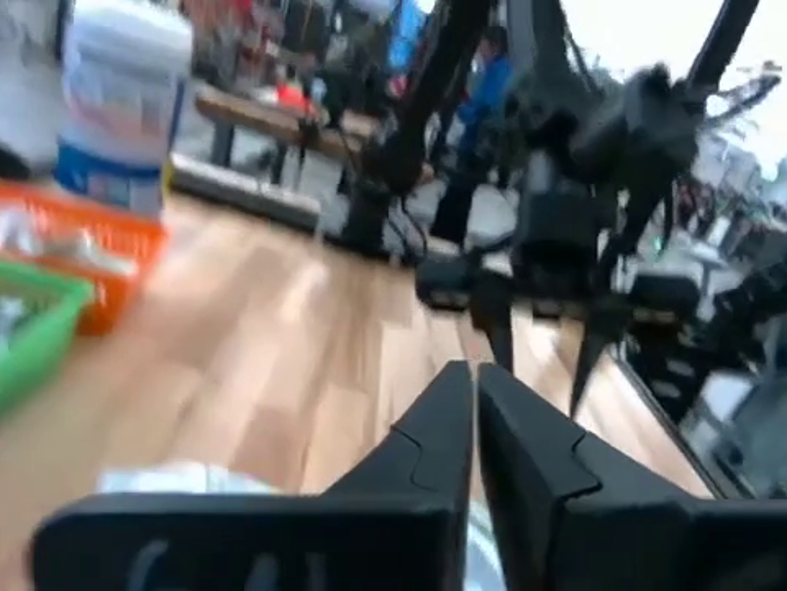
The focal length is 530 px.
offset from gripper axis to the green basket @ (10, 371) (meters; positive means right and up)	-0.231, -0.073
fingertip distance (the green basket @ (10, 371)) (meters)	0.284
